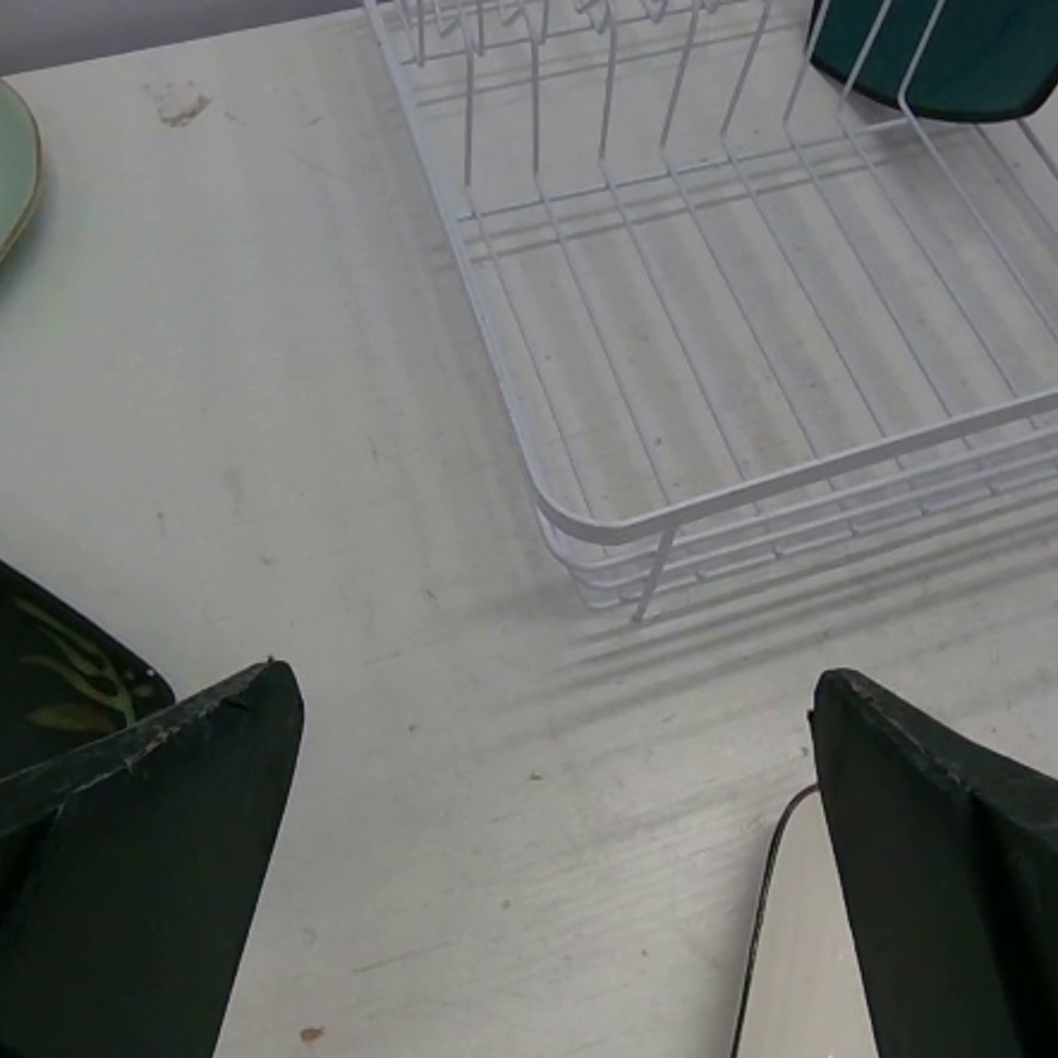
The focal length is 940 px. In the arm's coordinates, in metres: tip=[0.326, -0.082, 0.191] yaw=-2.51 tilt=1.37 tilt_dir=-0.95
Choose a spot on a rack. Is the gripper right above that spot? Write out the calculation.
Rack: pixel (791, 317)
Where the gripper would land: (558, 889)
Gap right in the picture ≈ 0.098 m
Gap up in the picture ≈ 0.243 m
Picture right, in the arm's axes = (cos(yaw), sin(yaw)) = (cos(-2.51), sin(-2.51)) = (-0.807, -0.590)
Picture up, in the arm's axes = (-sin(yaw), cos(yaw)) = (0.590, -0.807)
Move = gap right × picture right + gap up × picture up = 0.098 × (-0.807, -0.590) + 0.243 × (0.590, -0.807) = (0.064, -0.254) m
New position = tip + move = (0.326, -0.082) + (0.064, -0.254) = (0.390, -0.336) m
Length of the move = √(0.064² + (-0.254)²) = 0.262 m
Lined up (within 0.02 m)? 0.262 ≥ 0.02, so no
